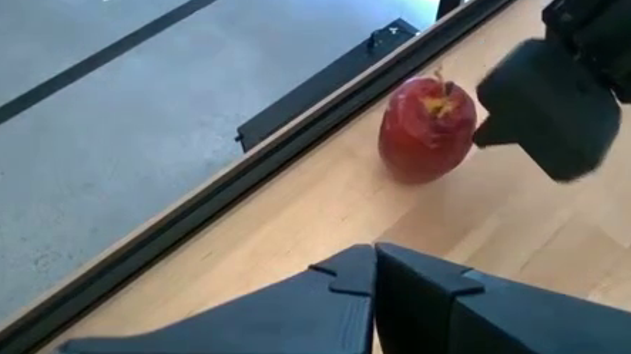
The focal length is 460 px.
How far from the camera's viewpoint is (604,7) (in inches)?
8.64

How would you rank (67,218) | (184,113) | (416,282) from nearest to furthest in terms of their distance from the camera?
(416,282) < (67,218) < (184,113)

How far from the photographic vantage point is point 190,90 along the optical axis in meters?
1.591

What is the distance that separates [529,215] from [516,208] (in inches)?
0.46

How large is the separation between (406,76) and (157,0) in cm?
167.6

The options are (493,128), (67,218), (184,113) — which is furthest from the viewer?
(184,113)

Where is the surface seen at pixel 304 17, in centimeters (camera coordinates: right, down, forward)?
(-4.3, -60.6, 177.4)

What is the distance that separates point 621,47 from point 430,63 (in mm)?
259

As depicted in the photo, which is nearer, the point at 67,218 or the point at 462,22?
the point at 462,22

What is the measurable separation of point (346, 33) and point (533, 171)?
56.17 inches

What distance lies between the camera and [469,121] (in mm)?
352

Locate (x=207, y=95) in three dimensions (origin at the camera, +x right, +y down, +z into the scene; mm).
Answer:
(-364, -273, 1576)

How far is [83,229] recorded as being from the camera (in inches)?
51.94

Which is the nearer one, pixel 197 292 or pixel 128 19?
pixel 197 292

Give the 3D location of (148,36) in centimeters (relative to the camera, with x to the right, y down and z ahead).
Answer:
(-62.0, -52.4, 174.8)

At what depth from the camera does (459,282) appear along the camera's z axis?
68mm

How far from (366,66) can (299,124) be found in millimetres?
610

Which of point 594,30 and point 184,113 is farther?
point 184,113

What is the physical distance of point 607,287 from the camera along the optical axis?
0.342m

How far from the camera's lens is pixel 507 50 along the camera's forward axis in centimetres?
47.6

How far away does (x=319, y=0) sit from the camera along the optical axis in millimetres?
1829

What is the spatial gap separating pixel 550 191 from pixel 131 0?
1877 mm

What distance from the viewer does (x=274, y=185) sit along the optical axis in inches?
15.96
